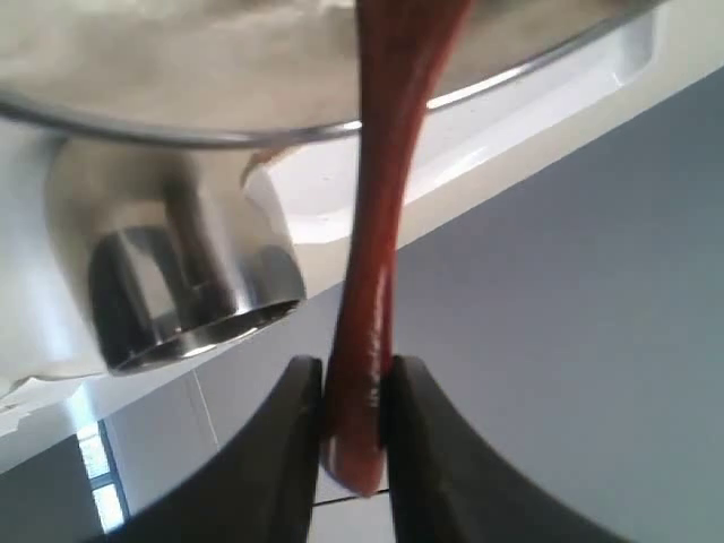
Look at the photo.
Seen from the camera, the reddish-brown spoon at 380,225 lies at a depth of 10.0 cm.
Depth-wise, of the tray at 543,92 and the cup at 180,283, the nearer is the cup.
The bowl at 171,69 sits 8.1 cm from the camera.
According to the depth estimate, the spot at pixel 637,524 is 76.5 cm from the camera.
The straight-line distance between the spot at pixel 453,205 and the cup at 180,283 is 42.8 cm.
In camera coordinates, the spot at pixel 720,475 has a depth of 69.4 cm.
